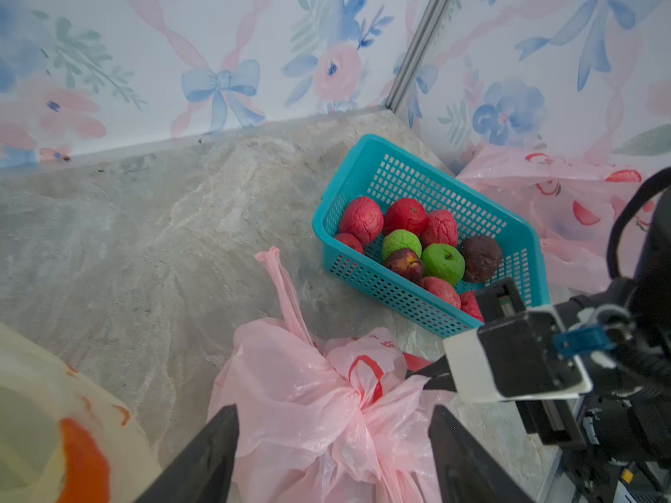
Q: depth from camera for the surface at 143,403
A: Roughly 0.283 m.
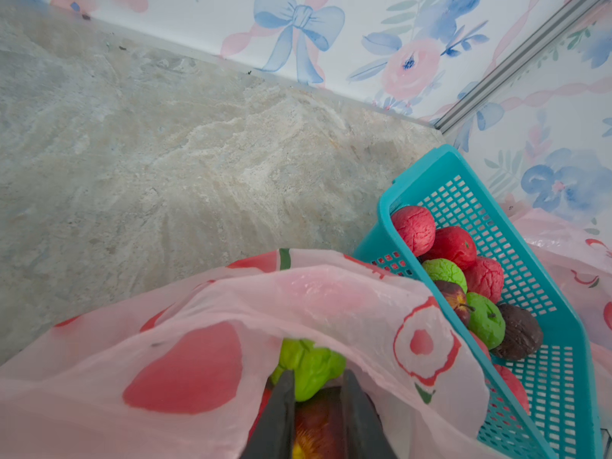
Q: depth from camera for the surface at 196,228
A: Roughly 0.256 m.
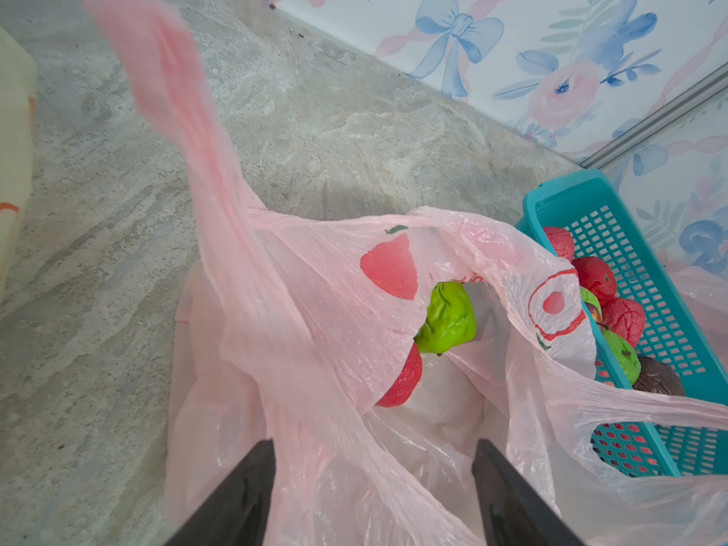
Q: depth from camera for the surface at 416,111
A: Roughly 0.443 m.
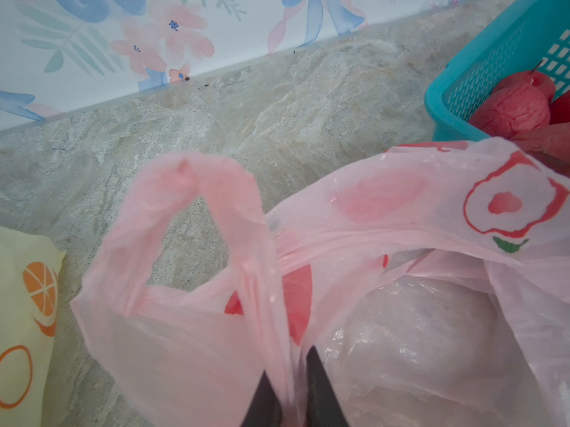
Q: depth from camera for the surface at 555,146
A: Roughly 0.189 m.
